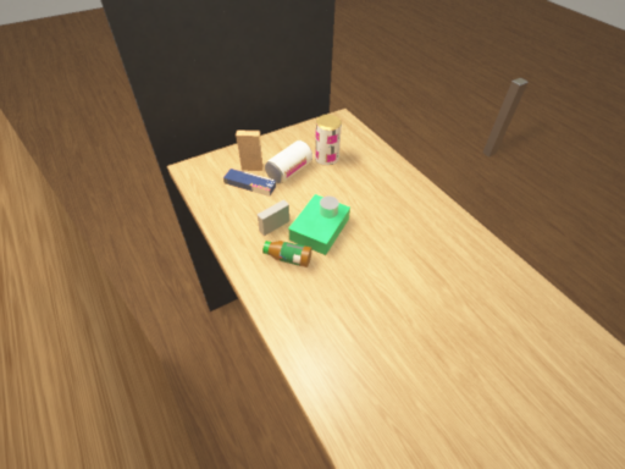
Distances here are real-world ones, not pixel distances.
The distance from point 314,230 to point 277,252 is 4 inches.
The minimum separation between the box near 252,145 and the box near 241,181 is 1 inch.
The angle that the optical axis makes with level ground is 49°.
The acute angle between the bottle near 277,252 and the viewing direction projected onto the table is 75°.
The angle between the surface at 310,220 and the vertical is 90°.
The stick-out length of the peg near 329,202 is 1 inch.
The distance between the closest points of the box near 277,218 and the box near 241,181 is 3 inches.
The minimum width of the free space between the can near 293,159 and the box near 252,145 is 1 inch.
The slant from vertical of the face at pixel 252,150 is 0°.
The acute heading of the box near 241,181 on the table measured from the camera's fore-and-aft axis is 70°.
